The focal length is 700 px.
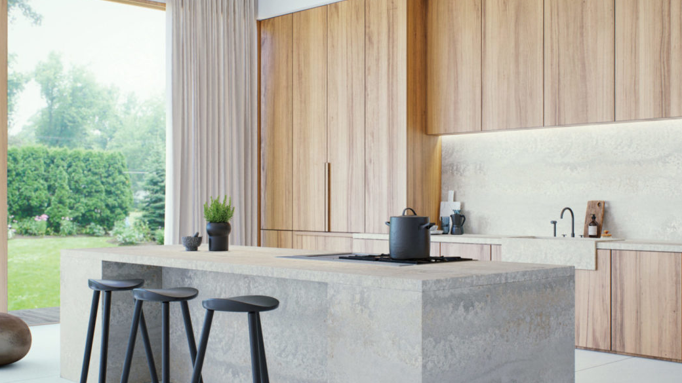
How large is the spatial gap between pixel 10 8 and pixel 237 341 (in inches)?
284

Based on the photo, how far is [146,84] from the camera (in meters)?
9.98

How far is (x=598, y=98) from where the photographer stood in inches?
196

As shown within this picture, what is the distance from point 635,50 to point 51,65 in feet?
24.3

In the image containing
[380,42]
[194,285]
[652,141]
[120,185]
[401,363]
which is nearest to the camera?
[401,363]

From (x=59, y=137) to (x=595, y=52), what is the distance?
23.3 ft

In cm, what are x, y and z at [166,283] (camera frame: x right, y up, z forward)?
(-102, -54, 413)

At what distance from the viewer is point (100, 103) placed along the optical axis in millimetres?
9680

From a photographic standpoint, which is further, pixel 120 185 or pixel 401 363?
pixel 120 185

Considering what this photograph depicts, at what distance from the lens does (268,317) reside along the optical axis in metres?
3.53

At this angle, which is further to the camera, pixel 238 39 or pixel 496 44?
pixel 238 39

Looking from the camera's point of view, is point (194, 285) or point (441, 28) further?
point (441, 28)

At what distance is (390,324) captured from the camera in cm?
238

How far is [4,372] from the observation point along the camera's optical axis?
4.28 metres

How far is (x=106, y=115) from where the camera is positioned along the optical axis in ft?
32.0

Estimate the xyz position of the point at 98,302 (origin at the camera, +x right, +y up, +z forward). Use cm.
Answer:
(-127, -58, 372)

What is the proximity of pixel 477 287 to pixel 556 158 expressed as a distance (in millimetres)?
3399

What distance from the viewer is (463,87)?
5753 millimetres

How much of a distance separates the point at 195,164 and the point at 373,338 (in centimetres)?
462

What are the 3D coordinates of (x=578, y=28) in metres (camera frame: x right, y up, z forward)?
(1.72, 1.18, 5.07)

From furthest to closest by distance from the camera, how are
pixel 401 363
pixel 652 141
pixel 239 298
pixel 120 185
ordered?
pixel 120 185 → pixel 652 141 → pixel 239 298 → pixel 401 363

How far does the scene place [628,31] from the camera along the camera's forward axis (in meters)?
4.82

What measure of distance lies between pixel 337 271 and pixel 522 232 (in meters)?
3.51
